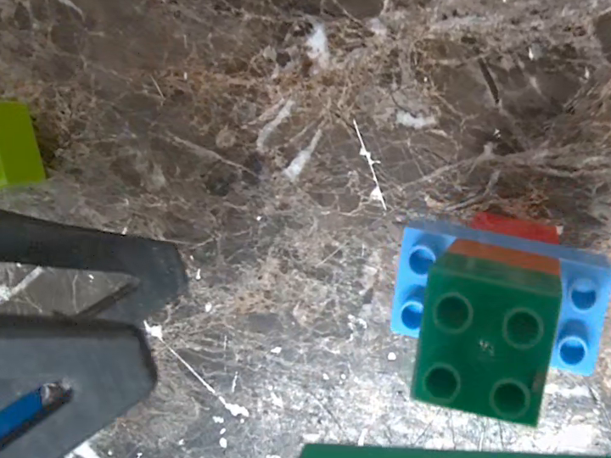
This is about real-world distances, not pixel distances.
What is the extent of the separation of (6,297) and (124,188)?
0.263ft

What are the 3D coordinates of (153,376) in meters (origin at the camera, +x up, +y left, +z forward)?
(-0.032, 0.033, 0.149)

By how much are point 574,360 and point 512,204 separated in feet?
0.244

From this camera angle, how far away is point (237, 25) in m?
0.246

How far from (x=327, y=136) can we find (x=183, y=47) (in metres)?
0.068

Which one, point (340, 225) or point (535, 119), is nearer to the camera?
point (535, 119)

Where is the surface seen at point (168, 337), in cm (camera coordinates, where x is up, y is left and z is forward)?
(-4.6, 5.6, 28.2)

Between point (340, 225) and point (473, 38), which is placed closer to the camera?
point (473, 38)

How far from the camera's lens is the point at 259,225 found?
256 millimetres

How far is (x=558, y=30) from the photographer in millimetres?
195

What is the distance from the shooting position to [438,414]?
236 millimetres

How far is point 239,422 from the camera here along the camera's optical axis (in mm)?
275

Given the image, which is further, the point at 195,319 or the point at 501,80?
the point at 195,319

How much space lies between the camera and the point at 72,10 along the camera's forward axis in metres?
0.274

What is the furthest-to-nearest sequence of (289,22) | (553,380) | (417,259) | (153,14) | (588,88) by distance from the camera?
(153,14)
(289,22)
(553,380)
(588,88)
(417,259)

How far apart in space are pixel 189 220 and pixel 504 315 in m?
0.172

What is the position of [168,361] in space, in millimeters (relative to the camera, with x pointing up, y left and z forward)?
(-56, 56, 284)

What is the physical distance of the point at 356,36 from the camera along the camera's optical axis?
227mm

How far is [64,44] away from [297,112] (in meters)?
0.103

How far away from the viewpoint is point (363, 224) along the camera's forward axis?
23.7cm

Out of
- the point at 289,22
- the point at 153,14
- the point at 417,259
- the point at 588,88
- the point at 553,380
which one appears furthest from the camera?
the point at 153,14

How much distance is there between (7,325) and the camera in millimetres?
142

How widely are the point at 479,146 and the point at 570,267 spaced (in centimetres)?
7.3
